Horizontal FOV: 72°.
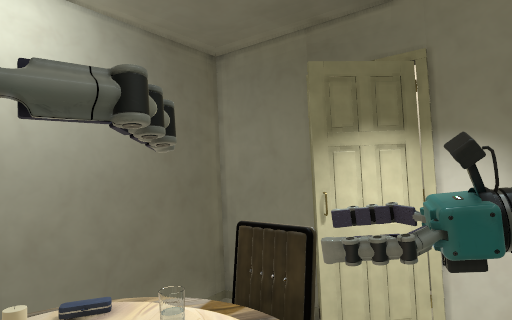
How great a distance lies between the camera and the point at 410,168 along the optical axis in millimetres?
2545

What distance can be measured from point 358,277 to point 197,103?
2178 mm

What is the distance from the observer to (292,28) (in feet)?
10.40

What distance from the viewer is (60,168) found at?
2.41m

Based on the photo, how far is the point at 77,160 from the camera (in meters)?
2.51

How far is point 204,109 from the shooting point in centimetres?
360.2

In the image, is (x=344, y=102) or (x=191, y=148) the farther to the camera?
(x=191, y=148)

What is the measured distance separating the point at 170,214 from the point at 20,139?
132.8 cm

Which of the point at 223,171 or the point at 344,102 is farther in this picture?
the point at 223,171

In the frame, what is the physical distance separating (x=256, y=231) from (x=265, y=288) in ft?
0.72

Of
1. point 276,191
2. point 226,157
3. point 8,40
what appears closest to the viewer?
point 8,40

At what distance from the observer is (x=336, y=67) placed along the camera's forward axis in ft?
8.27

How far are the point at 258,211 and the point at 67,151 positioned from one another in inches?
69.01

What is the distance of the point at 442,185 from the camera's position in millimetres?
2509

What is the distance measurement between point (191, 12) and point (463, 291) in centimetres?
285.3

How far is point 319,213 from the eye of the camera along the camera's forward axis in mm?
2442

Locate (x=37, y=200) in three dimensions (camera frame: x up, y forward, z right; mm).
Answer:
(-262, 2280, -1412)

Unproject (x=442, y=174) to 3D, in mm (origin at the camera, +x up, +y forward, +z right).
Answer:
(-103, 2510, 1327)

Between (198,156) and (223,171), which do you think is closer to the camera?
(198,156)

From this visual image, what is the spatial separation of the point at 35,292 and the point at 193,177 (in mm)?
1570

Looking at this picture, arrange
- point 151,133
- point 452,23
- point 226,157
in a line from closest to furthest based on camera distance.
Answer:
1. point 151,133
2. point 452,23
3. point 226,157

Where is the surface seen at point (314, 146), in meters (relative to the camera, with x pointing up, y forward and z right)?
(0.094, 2.465, 0.409)

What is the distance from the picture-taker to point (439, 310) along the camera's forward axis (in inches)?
97.51
